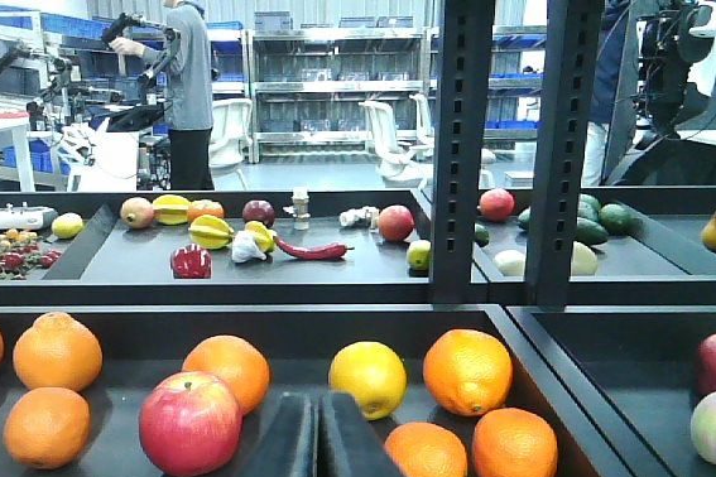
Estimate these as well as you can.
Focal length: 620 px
If you push the pinkish-red apple toward the centre of the photo, on which side of it are you, left or right?
Left.
Which direction, right or left as seen in the image, should the lemon be nudged to get it farther from the pinkish-red apple?
Right.
